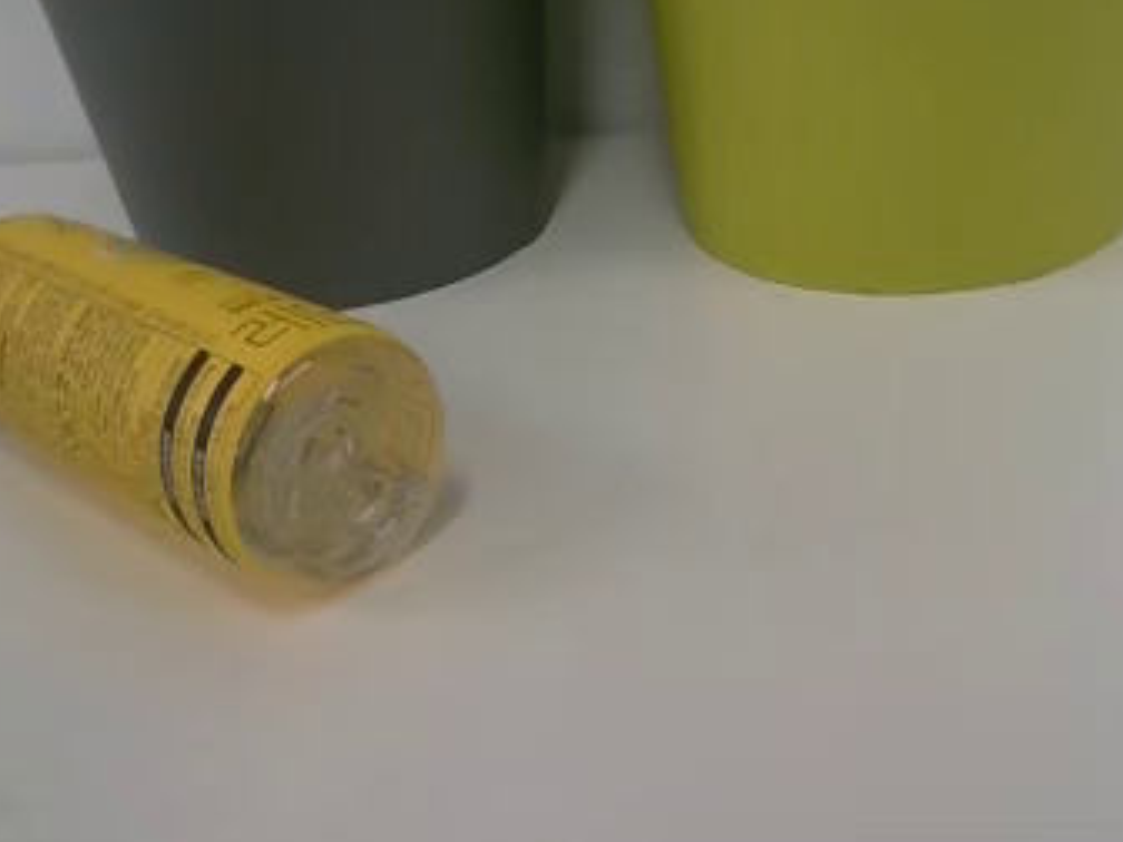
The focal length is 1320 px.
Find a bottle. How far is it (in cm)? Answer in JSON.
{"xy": [252, 426], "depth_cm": 27.7}
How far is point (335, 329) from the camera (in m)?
0.287
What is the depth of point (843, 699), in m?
0.268
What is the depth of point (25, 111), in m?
0.621
